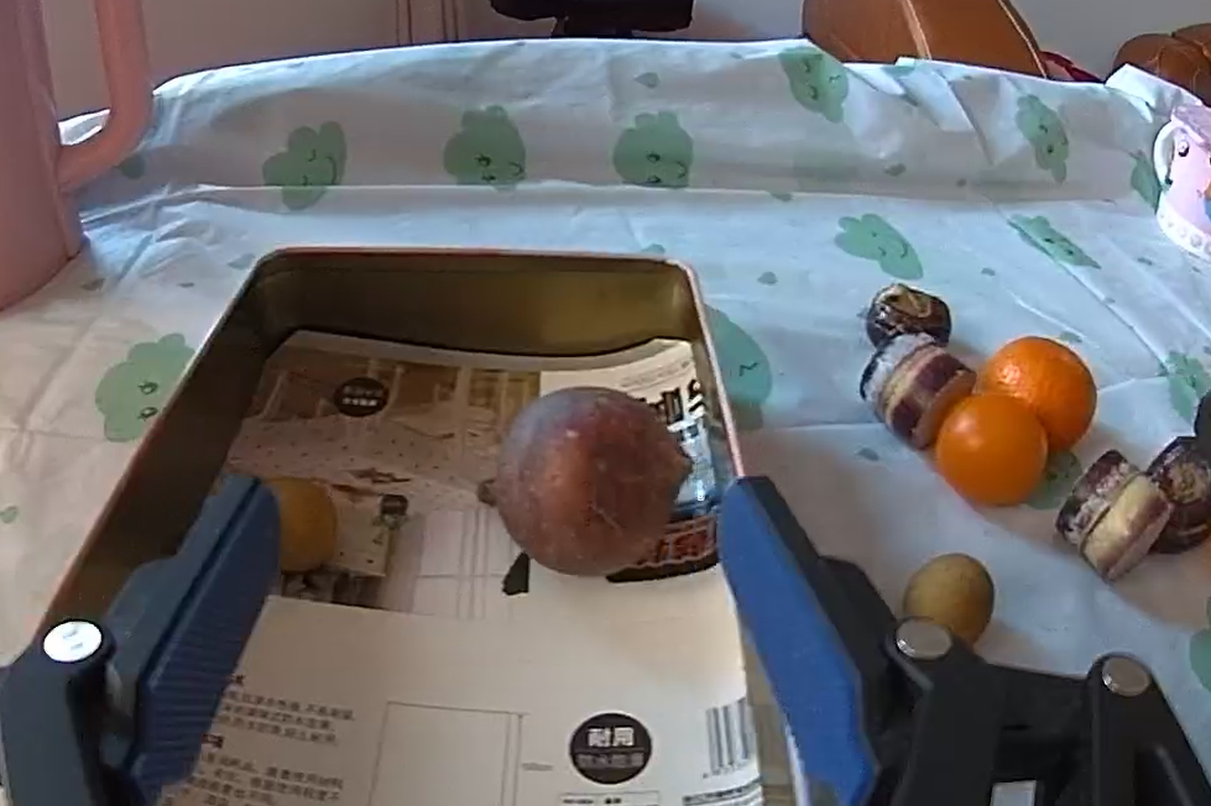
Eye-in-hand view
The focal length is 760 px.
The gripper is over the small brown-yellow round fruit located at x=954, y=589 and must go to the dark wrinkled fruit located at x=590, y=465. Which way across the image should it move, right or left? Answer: Left.
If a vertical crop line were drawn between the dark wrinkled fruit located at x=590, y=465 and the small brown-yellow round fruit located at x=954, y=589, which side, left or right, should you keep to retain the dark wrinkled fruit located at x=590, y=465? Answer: Left.
